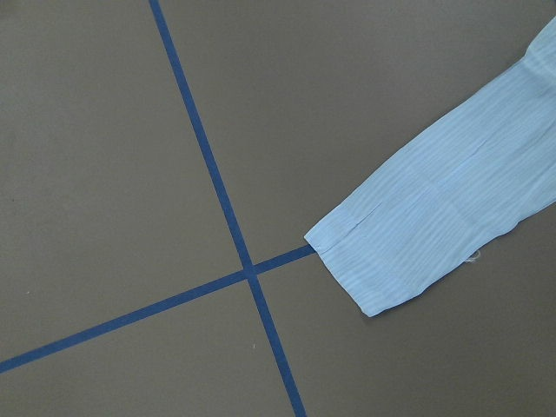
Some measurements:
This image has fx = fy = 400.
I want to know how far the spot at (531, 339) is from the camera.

around 37.2 centimetres

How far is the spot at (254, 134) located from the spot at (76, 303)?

around 24.9 centimetres

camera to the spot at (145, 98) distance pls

around 43.2 centimetres

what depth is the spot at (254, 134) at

around 41.9 centimetres

